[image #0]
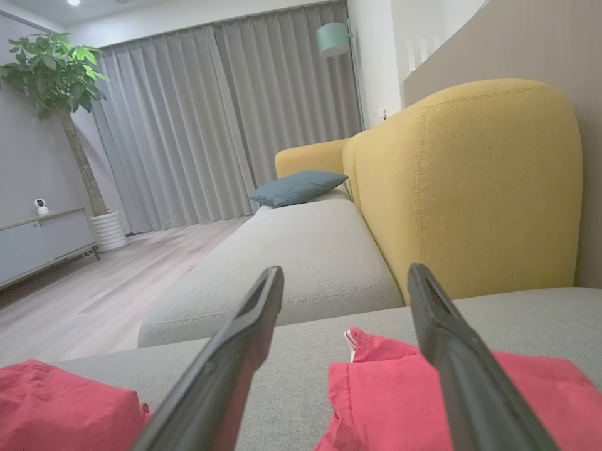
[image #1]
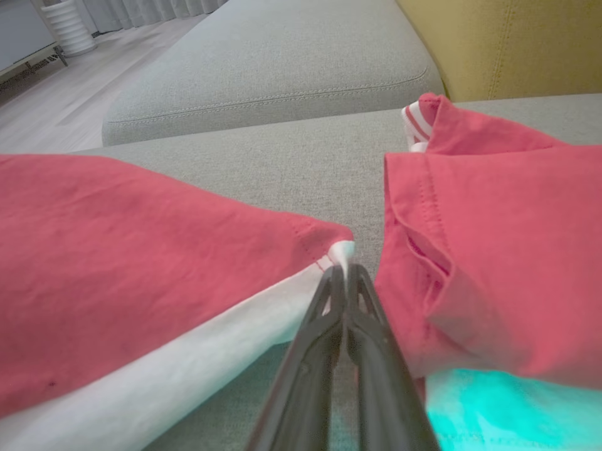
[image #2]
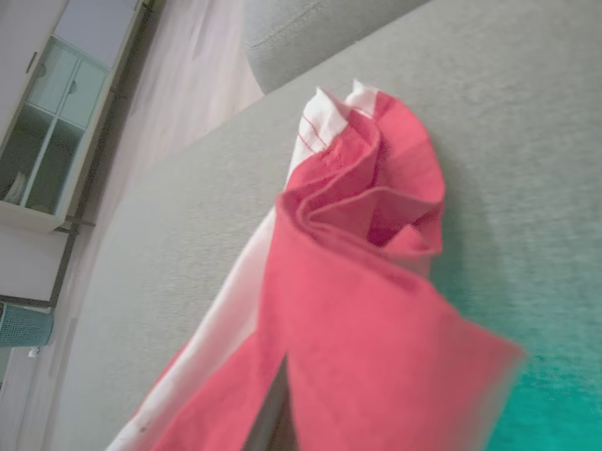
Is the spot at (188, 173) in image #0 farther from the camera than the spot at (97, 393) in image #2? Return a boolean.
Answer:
True
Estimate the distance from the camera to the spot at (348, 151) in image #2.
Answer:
11 cm
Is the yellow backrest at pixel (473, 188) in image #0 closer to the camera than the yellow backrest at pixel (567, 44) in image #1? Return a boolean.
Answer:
False
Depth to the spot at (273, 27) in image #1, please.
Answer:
60 cm
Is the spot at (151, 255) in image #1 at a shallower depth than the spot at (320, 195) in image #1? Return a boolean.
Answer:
True
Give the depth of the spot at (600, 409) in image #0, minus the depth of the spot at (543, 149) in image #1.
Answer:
5 cm
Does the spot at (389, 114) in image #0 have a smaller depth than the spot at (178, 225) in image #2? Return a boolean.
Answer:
False
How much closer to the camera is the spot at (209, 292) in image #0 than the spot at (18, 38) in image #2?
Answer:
139 cm
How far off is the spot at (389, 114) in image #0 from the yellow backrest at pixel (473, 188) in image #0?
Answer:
179 cm
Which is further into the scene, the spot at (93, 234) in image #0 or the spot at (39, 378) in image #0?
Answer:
The spot at (93, 234) in image #0
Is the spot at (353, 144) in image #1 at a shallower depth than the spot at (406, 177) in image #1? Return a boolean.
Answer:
False
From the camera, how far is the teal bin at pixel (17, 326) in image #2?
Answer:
185 cm
